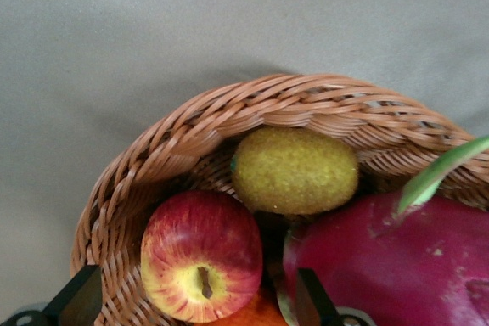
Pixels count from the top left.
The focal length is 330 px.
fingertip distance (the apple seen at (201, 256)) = 1.6 centimeters.
